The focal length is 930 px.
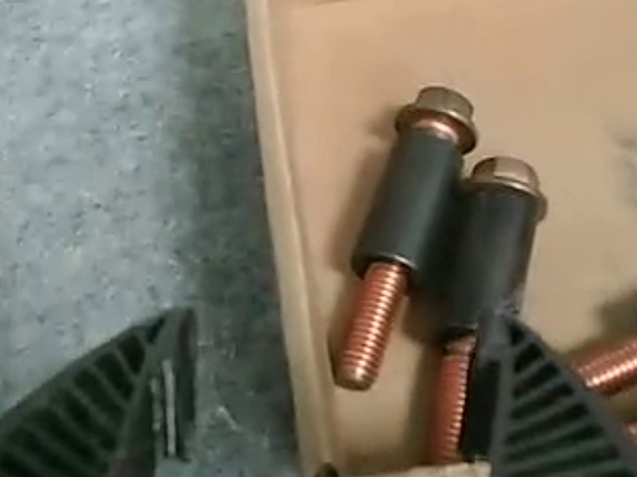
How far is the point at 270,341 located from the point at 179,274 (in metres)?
0.029

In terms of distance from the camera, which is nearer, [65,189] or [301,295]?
[301,295]

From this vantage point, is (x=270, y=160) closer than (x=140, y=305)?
Yes

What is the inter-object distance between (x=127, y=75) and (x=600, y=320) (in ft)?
0.468

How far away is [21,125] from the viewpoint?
0.842 feet

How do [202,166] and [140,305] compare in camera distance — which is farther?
[202,166]

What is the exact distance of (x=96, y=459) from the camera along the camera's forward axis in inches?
3.95

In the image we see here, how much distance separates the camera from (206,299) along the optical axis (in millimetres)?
223

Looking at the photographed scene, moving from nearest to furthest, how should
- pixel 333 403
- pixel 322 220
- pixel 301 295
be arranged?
pixel 301 295, pixel 333 403, pixel 322 220

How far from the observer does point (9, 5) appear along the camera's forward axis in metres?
0.284

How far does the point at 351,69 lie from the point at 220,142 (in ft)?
0.136

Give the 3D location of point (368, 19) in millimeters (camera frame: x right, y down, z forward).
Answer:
(14, -62, 263)

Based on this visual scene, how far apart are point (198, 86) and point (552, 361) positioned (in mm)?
167

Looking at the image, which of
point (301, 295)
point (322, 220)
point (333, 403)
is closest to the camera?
point (301, 295)

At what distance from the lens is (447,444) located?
0.640 feet

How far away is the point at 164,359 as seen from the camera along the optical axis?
0.384 feet

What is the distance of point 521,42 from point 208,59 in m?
0.087

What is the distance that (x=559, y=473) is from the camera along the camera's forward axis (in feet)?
0.322

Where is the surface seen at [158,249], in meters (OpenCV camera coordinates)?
(-0.040, 0.003, 0.231)

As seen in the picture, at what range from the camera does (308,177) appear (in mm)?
237

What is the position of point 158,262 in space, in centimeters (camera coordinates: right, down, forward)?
(-3.9, 0.6, 22.9)

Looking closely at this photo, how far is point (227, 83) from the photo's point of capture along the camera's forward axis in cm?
25.8

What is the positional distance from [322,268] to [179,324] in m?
0.101
